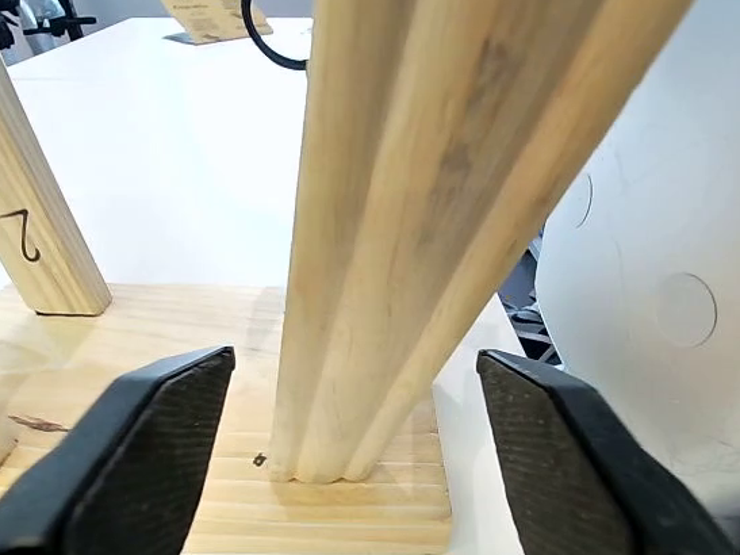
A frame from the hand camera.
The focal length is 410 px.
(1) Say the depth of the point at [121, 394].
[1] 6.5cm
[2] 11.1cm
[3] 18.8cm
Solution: [1] 6.5cm
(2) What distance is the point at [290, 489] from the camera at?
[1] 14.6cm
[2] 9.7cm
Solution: [1] 14.6cm
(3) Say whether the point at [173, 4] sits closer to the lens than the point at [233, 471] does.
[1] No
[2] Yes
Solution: [1] No
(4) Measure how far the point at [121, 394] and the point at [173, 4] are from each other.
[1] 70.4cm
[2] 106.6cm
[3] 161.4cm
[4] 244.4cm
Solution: [2] 106.6cm
